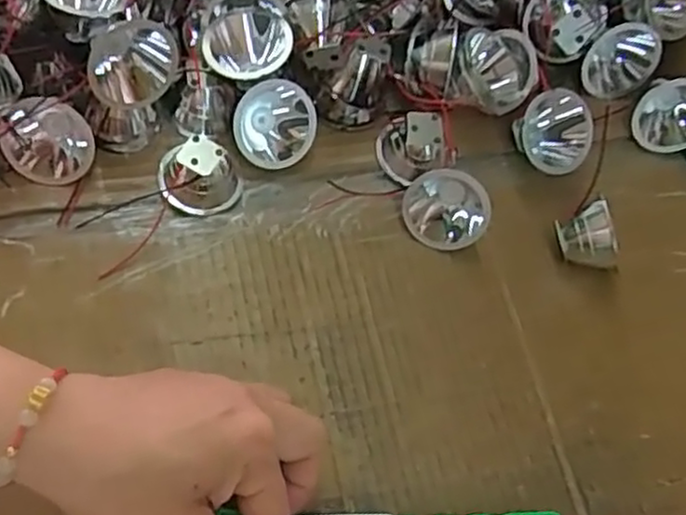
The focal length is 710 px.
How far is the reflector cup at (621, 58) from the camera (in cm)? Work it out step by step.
Edges: (582, 62), (660, 62)
Actual size ≈ 4.4 cm
Size in the image = 660 - 582 = 78 px
Distance = focal length * actual size / size in the image = 710 * 4.4 / 78 = 40.1 cm
